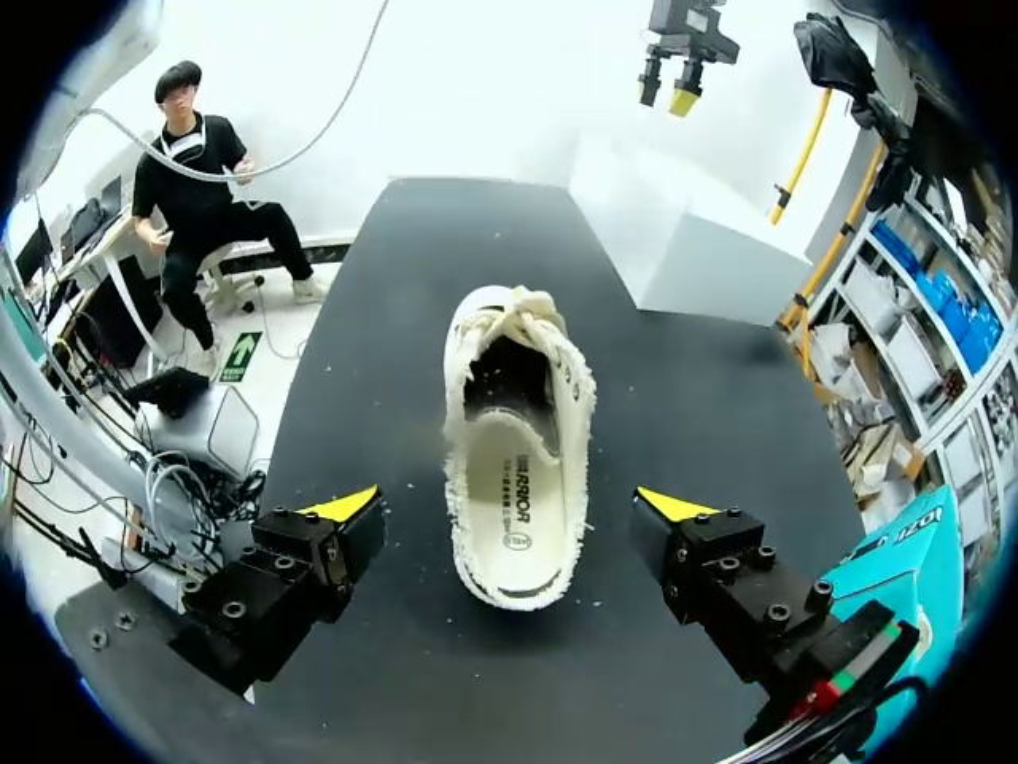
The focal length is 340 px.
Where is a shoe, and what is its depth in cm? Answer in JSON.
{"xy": [520, 393], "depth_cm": 21.6}
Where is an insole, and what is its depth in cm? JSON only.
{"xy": [517, 510], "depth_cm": 19.7}
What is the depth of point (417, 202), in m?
0.507
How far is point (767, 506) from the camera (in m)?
0.244
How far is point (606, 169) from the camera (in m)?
0.437
